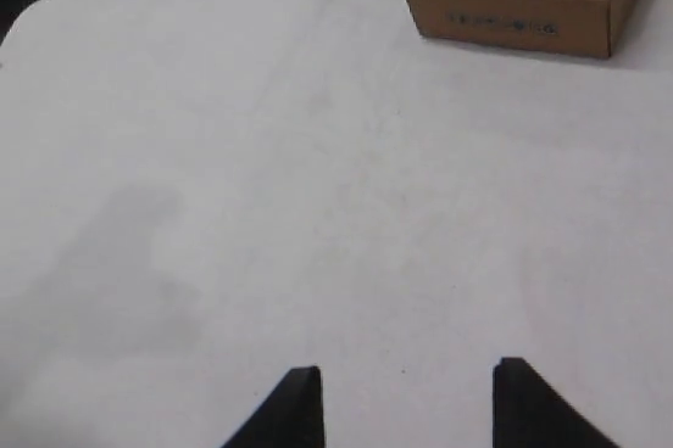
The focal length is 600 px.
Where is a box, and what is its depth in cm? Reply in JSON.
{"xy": [526, 20], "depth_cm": 38.2}
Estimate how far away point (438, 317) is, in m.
0.339
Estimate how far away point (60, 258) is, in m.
0.459
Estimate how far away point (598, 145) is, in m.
0.361
